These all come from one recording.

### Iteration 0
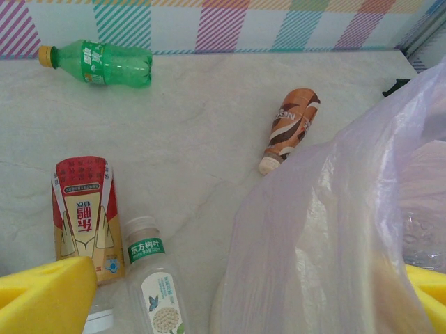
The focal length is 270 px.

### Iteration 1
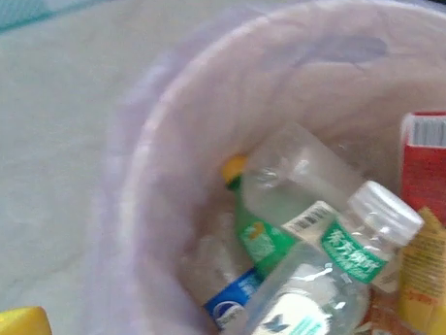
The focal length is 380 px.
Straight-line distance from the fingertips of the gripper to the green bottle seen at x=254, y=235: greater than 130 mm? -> yes
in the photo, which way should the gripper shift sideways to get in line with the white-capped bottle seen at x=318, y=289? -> right
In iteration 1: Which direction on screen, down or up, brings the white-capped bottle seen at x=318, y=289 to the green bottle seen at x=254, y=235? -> up
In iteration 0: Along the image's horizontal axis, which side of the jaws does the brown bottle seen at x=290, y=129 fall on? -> right
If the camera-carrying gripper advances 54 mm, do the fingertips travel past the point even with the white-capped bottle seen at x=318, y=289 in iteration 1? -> no
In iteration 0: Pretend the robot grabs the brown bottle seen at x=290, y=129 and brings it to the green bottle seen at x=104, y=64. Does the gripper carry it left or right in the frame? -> left
